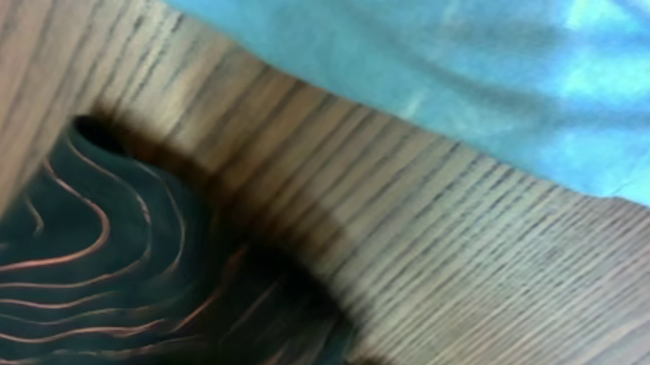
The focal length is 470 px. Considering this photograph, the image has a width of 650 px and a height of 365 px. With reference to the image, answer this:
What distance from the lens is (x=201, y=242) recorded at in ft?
0.44

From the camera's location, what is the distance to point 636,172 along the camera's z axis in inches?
5.33

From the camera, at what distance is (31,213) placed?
0.421 feet

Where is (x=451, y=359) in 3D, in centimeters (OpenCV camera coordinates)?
(4.5, 6.3, 17.0)

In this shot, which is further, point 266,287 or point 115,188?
point 266,287

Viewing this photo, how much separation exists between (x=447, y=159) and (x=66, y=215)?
11.0cm

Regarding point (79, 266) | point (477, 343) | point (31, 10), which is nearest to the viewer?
point (31, 10)

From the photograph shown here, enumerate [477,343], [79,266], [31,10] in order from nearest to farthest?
[31,10] → [79,266] → [477,343]

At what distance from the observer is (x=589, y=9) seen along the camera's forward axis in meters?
0.12

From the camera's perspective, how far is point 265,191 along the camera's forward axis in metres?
0.14

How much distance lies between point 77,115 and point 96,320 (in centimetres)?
7.0

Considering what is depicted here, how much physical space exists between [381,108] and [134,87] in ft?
0.22

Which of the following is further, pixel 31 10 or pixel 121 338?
pixel 121 338

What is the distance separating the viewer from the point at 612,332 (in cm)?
16.8

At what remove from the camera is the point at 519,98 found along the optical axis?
12.6 centimetres

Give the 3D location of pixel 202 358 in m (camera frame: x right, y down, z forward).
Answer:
(-0.040, 0.058, 0.149)

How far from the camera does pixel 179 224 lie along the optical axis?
0.423 ft

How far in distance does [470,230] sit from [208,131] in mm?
84

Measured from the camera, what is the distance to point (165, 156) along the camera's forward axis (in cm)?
13.4

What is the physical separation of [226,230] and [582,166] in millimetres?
100

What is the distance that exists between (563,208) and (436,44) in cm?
6.5

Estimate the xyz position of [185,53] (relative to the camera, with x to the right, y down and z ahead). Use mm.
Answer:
(-37, -34, 123)

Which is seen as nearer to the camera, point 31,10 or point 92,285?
point 31,10
